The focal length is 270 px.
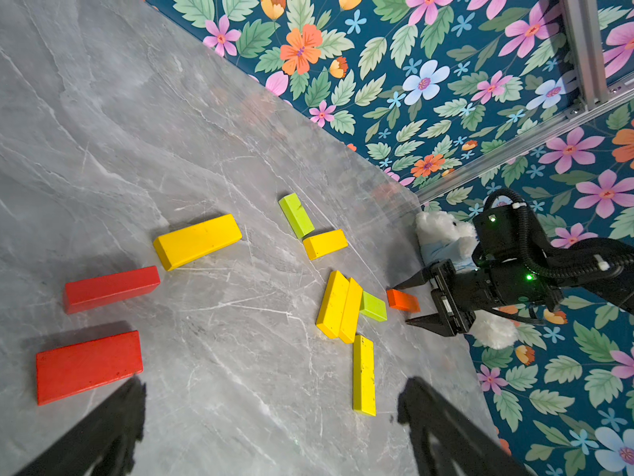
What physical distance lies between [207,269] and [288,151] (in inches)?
10.49

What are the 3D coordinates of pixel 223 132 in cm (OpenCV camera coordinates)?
(-13.4, -13.9, 36.0)

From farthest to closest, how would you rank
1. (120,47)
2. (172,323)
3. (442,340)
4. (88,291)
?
(442,340) > (120,47) > (172,323) > (88,291)

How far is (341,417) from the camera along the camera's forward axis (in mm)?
324

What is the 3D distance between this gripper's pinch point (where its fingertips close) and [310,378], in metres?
0.240

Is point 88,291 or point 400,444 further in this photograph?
point 400,444

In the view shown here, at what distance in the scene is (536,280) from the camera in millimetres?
369

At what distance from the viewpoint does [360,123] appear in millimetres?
630

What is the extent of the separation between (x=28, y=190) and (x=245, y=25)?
0.387 metres

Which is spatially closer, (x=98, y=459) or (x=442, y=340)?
(x=98, y=459)

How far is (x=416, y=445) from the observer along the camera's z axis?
9.3 centimetres

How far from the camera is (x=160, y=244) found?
8.89 inches

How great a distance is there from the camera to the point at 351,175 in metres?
0.601

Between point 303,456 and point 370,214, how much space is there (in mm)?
435

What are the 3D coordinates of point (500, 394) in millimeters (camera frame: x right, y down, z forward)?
(453, 369, 741)

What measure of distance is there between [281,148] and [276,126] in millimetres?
40

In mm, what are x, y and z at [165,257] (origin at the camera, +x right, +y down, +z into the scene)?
(-141, 17, 228)

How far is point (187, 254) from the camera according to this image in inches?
9.47

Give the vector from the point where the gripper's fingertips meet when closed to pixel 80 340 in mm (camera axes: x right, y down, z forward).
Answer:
(-160, 19, 78)

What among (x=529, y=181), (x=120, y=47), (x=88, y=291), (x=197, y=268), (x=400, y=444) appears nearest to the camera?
(x=88, y=291)

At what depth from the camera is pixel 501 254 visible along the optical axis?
1.294ft

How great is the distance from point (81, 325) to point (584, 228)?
91.5 cm

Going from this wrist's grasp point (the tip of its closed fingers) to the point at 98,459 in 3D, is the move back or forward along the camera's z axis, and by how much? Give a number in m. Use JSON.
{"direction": "back", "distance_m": 0.034}

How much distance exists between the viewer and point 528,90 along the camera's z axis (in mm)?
642

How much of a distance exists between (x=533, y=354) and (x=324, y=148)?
67.0 cm

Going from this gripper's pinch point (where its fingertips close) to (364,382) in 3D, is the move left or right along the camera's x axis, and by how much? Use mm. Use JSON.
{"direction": "right", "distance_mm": 72}

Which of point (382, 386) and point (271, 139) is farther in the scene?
point (271, 139)
